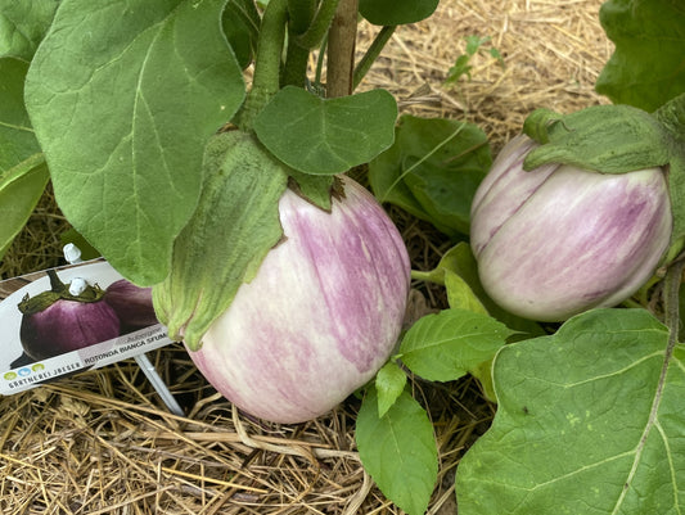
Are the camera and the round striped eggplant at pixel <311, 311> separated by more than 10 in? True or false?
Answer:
True
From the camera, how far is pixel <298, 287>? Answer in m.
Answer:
Around 0.535 m
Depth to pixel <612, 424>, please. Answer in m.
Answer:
Around 0.568 m
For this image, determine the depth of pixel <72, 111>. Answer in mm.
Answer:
Around 492 mm
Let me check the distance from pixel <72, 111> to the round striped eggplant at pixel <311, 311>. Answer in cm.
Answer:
Around 14.1 cm
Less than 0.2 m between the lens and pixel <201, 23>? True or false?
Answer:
False
